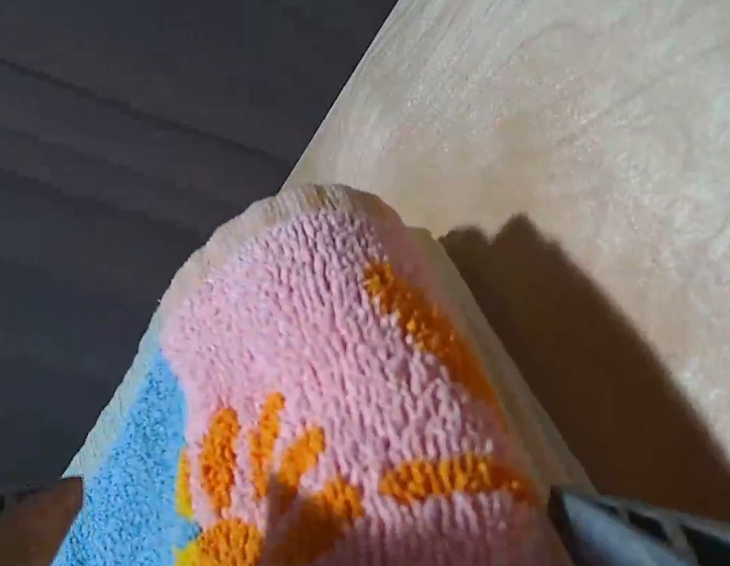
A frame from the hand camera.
As for pixel (x=157, y=198) and pixel (x=430, y=35), the farther away is pixel (x=157, y=198).
From where the picture was taken, pixel (x=270, y=19) is about 86.1 cm away.
In this image, the depth of pixel (x=528, y=385) is roughly 19.9 cm.
As the crow flies, pixel (x=430, y=35) to pixel (x=627, y=332) is 16.2 cm.
As for pixel (x=361, y=280) and pixel (x=643, y=321), the farther away is pixel (x=643, y=321).
The z-distance from the camera to pixel (x=627, y=332) is 17.7 cm.
The 3D distance between pixel (x=528, y=385) and pixel (x=270, y=19) comes to 77.3 cm.
Measured in 3D, the distance from pixel (x=157, y=198) to pixel (x=361, y=280) is 93.1 cm.
